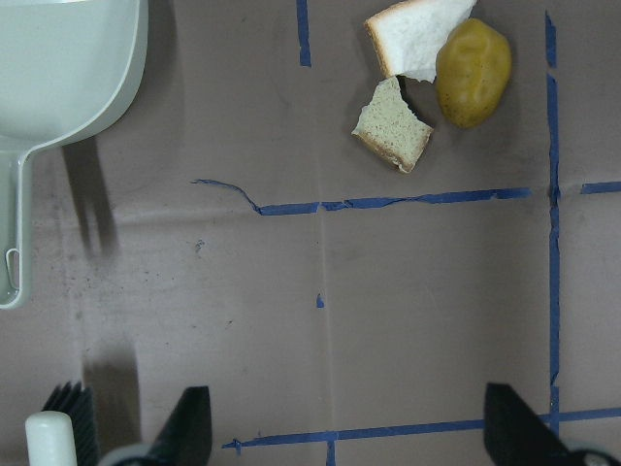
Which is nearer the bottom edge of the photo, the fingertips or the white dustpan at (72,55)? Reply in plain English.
The fingertips are nearer the bottom of the photo than the white dustpan at (72,55).
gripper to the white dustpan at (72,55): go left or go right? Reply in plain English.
In the photo, the white dustpan at (72,55) is found to the left of the gripper.
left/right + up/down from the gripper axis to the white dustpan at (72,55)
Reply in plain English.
The sideways and vertical offset from the gripper's axis to the white dustpan at (72,55) is 24.0 centimetres left and 19.5 centimetres up.
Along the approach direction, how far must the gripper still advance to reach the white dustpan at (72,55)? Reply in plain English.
The approach depth from the fingertips to the white dustpan at (72,55) is about 28.7 centimetres.
